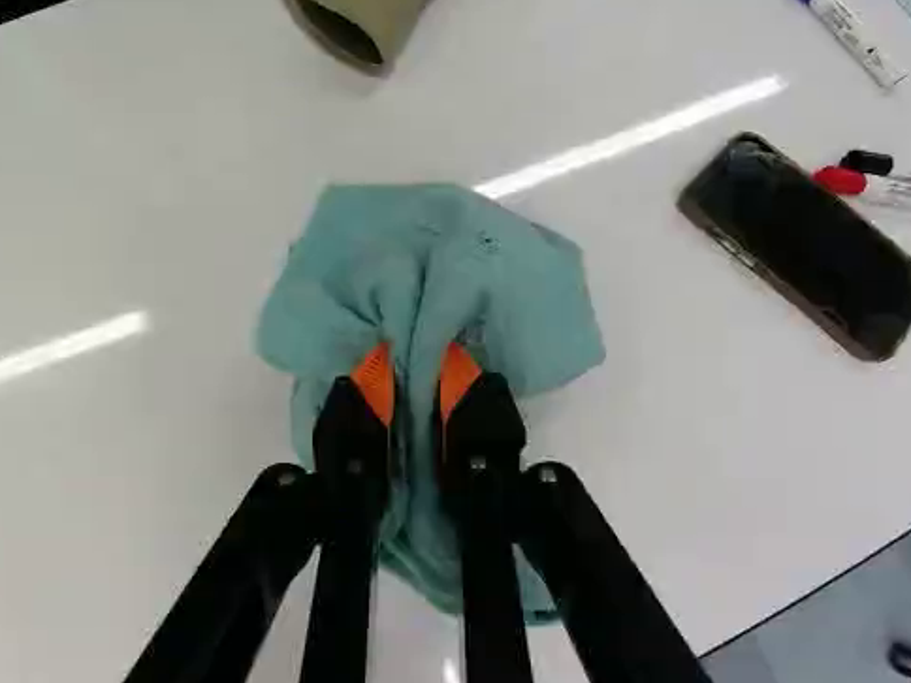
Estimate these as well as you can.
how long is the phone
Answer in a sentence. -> It measures roughly 6.3 in.
